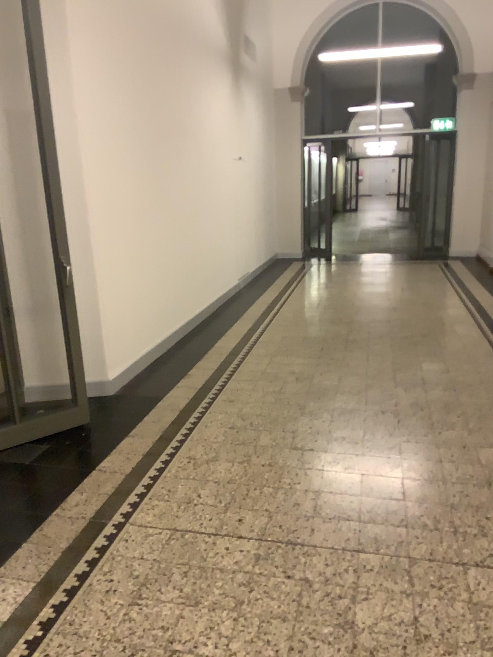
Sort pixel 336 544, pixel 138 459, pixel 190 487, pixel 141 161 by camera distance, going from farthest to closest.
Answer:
pixel 141 161 → pixel 138 459 → pixel 190 487 → pixel 336 544

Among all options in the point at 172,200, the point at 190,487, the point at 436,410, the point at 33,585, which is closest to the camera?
the point at 33,585

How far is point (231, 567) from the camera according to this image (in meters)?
2.12

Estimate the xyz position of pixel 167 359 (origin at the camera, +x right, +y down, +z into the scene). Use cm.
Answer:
(-68, 33, 465)

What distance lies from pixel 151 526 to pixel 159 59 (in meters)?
3.93

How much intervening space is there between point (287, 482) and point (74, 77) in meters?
2.74

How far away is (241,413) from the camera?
354 cm

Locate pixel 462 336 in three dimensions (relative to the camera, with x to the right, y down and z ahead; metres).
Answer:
(1.97, 0.14, 4.91)

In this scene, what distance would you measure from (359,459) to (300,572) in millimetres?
944

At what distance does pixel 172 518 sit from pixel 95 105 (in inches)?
106

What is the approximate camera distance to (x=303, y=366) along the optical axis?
4.33 meters

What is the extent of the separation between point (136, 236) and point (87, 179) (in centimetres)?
81

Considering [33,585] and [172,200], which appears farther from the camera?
[172,200]

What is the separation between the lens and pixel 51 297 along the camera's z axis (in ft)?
12.3

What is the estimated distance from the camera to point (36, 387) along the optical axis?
3814mm

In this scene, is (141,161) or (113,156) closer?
(113,156)

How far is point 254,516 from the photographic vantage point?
245cm

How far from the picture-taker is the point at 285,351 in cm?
469

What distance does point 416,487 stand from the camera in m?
2.62

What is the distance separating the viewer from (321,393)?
3830 mm

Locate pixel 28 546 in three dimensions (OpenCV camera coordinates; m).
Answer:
(-0.92, 0.95, 2.28)

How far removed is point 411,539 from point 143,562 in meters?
1.10

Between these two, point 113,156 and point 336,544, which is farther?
point 113,156
